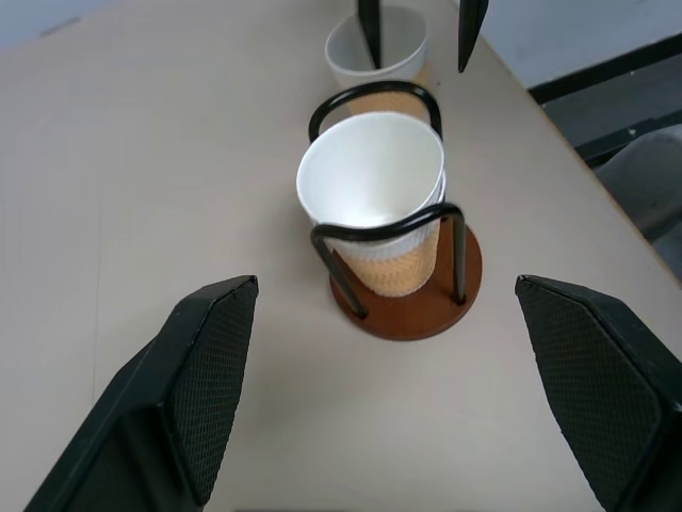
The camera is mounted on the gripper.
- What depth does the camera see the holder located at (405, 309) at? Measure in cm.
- About 26.7 centimetres.
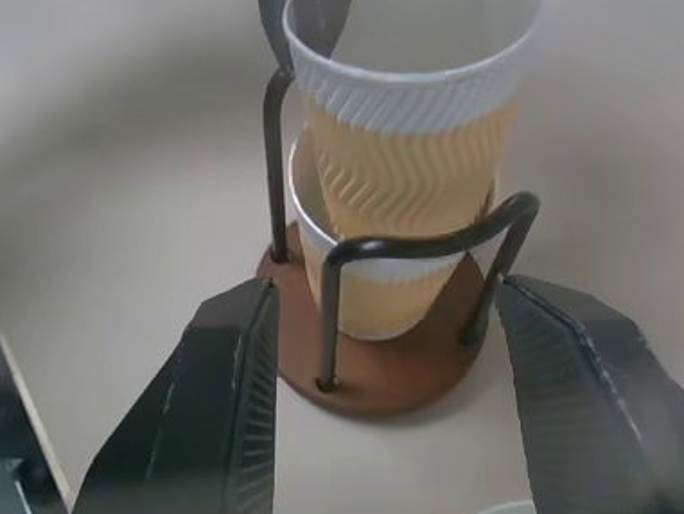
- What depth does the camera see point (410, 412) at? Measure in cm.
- About 29.9 centimetres.
